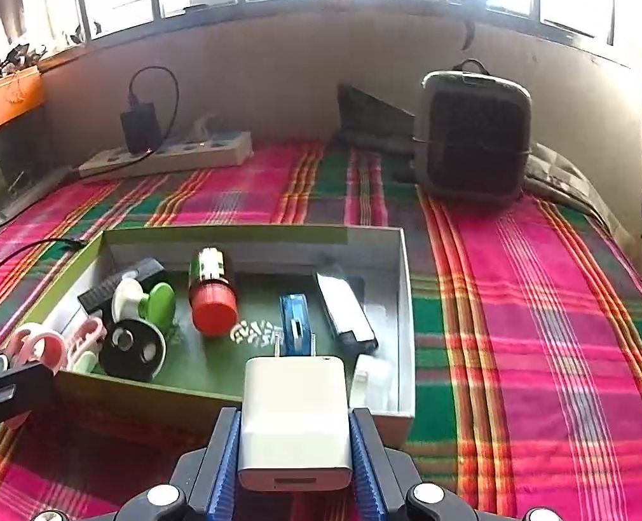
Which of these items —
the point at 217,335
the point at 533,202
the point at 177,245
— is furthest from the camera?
the point at 533,202

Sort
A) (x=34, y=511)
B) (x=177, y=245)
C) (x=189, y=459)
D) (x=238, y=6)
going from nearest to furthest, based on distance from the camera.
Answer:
(x=189, y=459)
(x=34, y=511)
(x=177, y=245)
(x=238, y=6)

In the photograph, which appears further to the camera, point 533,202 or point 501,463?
point 533,202

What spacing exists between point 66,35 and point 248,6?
1.144 feet

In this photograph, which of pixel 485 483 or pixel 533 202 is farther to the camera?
pixel 533 202

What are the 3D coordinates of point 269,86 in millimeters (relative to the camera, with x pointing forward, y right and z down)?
(527, -69, -257)

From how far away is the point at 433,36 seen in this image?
458 mm

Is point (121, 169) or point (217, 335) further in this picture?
point (121, 169)

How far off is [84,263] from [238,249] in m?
0.125

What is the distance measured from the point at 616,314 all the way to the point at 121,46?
71.7 centimetres

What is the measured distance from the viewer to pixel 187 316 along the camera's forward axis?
0.248m

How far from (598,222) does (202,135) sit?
519mm

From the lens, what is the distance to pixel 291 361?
12.0 cm

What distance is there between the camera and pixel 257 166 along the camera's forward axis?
477 mm

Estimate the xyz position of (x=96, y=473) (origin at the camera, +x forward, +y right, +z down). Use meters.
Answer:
(0.154, -0.115, 0.106)

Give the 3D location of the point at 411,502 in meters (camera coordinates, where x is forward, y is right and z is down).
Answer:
(0.069, 0.020, 0.049)

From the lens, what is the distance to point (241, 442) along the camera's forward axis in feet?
0.325

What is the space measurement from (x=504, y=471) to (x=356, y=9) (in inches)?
21.19

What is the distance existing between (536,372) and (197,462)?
0.666 ft

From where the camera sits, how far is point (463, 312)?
24.8 cm

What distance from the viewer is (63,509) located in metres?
0.134

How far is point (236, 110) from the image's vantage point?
0.550 m

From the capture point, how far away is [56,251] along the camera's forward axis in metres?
0.340
